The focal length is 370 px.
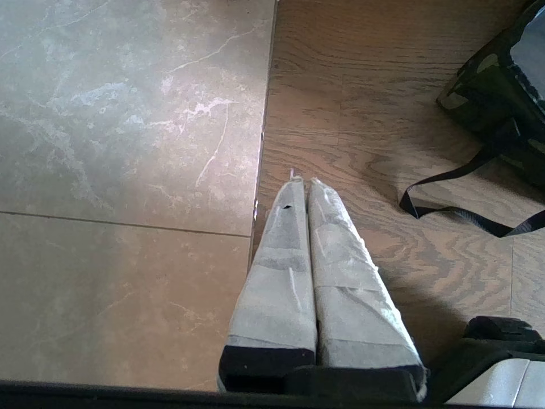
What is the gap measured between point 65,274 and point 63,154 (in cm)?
19.6

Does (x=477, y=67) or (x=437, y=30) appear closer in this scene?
(x=477, y=67)

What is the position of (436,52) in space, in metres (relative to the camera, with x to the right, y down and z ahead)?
(0.288, -0.264, 0.629)

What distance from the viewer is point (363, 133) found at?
61.3 cm

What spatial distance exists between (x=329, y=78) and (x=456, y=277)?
39.4 cm

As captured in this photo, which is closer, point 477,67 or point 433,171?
point 477,67

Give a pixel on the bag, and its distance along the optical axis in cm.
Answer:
(531, 108), 46.8 cm

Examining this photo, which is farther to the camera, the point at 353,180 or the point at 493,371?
the point at 353,180

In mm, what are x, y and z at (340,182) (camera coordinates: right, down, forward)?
(116, -35, 603)

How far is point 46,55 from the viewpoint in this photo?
0.62 m

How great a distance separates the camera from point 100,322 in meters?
0.57

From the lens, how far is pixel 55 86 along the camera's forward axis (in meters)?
0.61

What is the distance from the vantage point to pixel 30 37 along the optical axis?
627 mm

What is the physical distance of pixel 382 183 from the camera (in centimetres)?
60.3

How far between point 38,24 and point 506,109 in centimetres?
76.5

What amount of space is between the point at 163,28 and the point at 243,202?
0.34 meters

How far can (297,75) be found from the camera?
625 millimetres

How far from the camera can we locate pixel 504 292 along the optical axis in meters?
0.58
